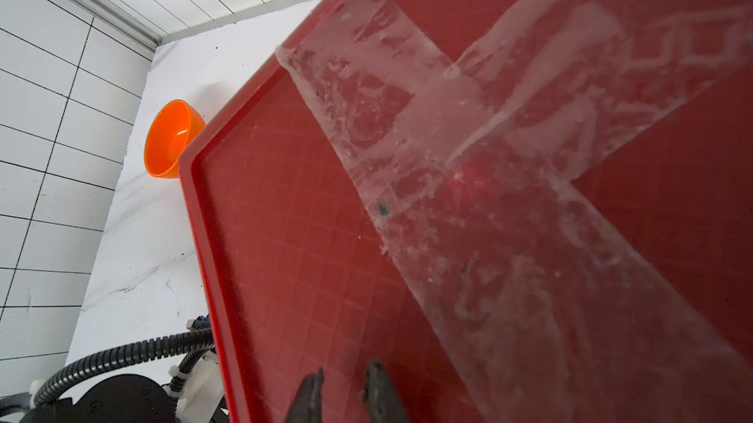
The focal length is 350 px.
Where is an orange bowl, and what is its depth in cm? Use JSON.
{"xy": [177, 124], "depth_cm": 53.7}
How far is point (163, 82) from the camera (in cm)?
67.1
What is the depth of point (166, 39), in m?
0.723
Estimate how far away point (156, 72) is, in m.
0.696
